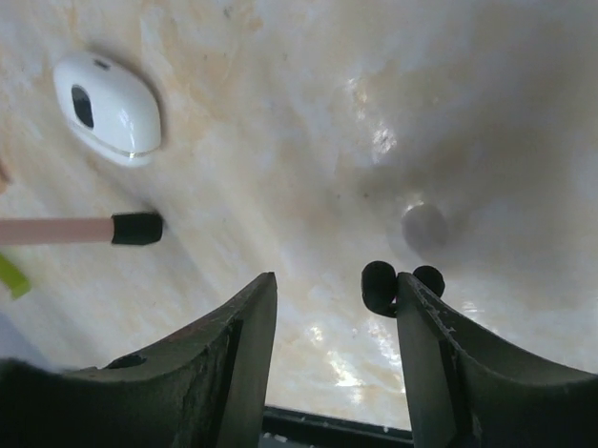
Q1. How big is the sideways gap from the hand to the charging case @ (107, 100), and which way? No need to be exact. Tell me briefly.
A1. 10 cm left.

